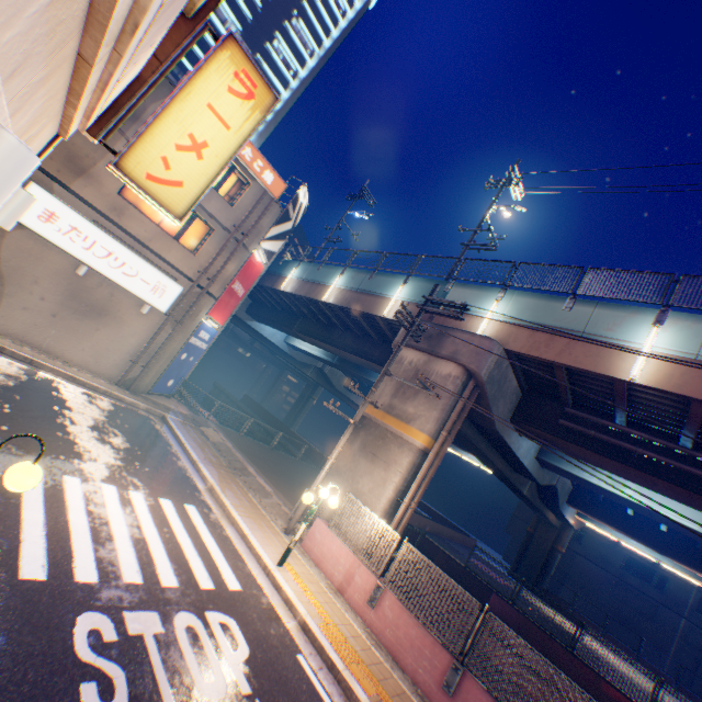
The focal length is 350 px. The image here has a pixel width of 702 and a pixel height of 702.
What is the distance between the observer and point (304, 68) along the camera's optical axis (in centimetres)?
4528

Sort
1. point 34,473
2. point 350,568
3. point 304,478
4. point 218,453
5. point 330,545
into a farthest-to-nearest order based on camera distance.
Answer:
point 304,478 > point 218,453 > point 330,545 > point 350,568 > point 34,473

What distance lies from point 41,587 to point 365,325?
16.7 meters

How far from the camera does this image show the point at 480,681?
696cm

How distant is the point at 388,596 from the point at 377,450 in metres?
4.79

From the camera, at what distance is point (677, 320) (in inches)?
403

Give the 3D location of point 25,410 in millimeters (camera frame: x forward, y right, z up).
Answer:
(9195, -8520, -1566)

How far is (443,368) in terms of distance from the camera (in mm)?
13039

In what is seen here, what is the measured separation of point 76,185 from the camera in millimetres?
13234

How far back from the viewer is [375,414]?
45.0 ft

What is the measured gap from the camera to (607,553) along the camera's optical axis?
128 ft

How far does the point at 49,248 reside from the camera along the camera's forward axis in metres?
13.2

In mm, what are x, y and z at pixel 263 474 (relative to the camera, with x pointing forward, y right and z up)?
(15500, -3851, -5449)

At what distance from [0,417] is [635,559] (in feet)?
175

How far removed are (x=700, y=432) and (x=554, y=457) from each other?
7830 mm

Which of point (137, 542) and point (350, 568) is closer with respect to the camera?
point (137, 542)

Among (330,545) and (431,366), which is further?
(431,366)

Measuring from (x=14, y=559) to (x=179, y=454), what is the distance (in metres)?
7.92

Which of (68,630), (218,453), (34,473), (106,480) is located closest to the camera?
(34,473)

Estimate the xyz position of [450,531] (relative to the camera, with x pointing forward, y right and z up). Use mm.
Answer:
(32438, 9174, -16675)

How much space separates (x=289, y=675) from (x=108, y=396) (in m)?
12.4

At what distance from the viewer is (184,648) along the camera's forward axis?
5.36m

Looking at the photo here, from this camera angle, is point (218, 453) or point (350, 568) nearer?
point (350, 568)
